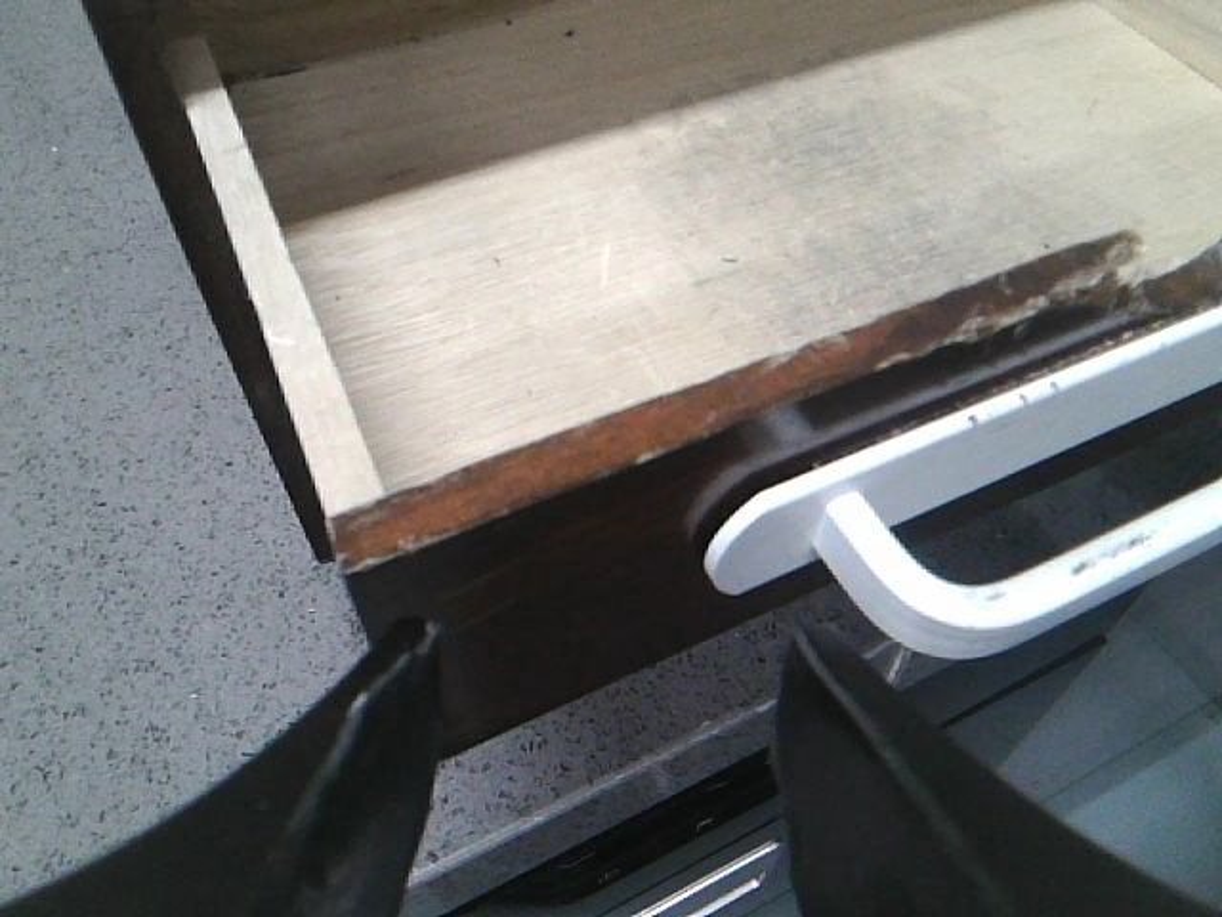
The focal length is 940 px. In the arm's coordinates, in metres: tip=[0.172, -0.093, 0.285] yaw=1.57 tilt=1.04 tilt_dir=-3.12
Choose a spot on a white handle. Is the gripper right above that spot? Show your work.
White handle: pixel (936, 616)
Going straight down, the gripper lands at: (611, 850)
Gap right in the picture ≈ 0.050 m
Gap up in the picture ≈ 0.021 m
Picture right, in the arm's axes = (cos(yaw), sin(yaw)) = (cos(1.57), sin(1.57)) = (0.001, 1.000)
Picture up, in the arm's axes = (-sin(yaw), cos(yaw)) = (-1.000, 0.001)
Move = gap right × picture right + gap up × picture up = 0.050 × (0.001, 1.000) + 0.021 × (-1.000, 0.001) = (-0.021, 0.050) m
Target = tip + move = (0.172, -0.093) + (-0.021, 0.050) = (0.151, -0.043) m
Distance to move = √((-0.021)² + 0.050²) = 0.054 m
Lined up (within 0.02 m)? 0.054 ≥ 0.02, so no
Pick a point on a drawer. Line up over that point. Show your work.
Drawer: pixel (558, 272)
Going straight down, the gripper lands at: (611, 850)
Gap right in the picture ≈ -0.016 m
Gap up in the picture ≈ 0.151 m
Picture right, in the arm's axes = (cos(yaw), sin(yaw)) = (cos(1.57), sin(1.57)) = (0.001, 1.000)
Picture up, in the arm's axes = (-sin(yaw), cos(yaw)) = (-1.000, 0.001)
Move = gap right × picture right + gap up × picture up = -0.016 × (0.001, 1.000) + 0.151 × (-1.000, 0.001) = (-0.151, -0.016) m
Target = tip + move = (0.172, -0.093) + (-0.151, -0.016) = (0.021, -0.109) m
Distance to move = √((-0.151)² + (-0.016)²) = 0.152 m
Lined up already (within 0.02 m)? 0.152 ≥ 0.02, so no
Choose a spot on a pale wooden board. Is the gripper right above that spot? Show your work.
Pale wooden board: pixel (520, 276)
Going straight down, the gripper lands at: (611, 850)
Gap right in the picture ≈ -0.027 m
Gap up in the picture ≈ 0.149 m
Picture right, in the arm's axes = (cos(yaw), sin(yaw)) = (cos(1.57), sin(1.57)) = (0.001, 1.000)
Picture up, in the arm's axes = (-sin(yaw), cos(yaw)) = (-1.000, 0.001)
Move = gap right × picture right + gap up × picture up = -0.027 × (0.001, 1.000) + 0.149 × (-1.000, 0.001) = (-0.149, -0.027) m
Target = tip + move = (0.172, -0.093) + (-0.149, -0.027) = (0.023, -0.120) m
Distance to move = √((-0.149)² + (-0.027)²) = 0.151 m
Lined up (within 0.02 m)? 0.151 ≥ 0.02, so no
